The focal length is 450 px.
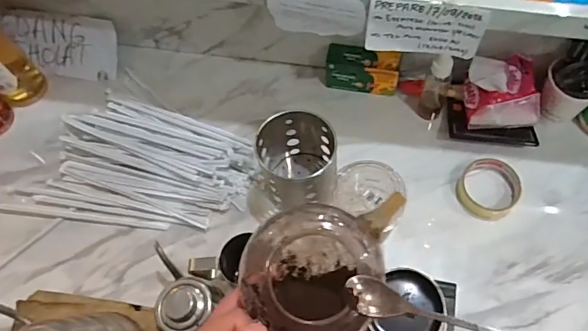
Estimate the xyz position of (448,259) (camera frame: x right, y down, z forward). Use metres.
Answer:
(0.212, 0.129, 0.594)

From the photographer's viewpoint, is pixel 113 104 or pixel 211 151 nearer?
pixel 211 151

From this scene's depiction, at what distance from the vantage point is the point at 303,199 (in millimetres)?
577

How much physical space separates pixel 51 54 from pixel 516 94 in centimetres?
74.1

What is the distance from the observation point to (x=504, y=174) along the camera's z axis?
623 mm

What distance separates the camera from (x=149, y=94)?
29.41 inches

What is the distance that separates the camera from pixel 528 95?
0.59 metres

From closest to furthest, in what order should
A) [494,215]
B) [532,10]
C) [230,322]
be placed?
[230,322] → [532,10] → [494,215]

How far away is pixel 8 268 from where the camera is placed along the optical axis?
646 millimetres

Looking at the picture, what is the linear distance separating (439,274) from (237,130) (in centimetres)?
36.9

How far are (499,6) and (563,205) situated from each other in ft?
1.04

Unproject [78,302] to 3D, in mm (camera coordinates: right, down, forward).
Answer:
(-273, 175, 598)

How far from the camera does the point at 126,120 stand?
0.72m

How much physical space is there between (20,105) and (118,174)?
0.24 meters

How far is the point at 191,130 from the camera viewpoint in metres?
0.70

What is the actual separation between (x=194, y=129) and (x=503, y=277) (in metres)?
0.49

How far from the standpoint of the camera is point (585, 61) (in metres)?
0.58

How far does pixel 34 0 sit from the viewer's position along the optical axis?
0.80m

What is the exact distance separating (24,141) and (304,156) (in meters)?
0.44

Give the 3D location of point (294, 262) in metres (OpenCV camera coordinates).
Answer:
(0.001, 0.080, 0.371)

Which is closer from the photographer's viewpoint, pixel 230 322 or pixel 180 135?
pixel 230 322

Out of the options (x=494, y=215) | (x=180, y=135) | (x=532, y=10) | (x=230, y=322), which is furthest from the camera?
(x=180, y=135)
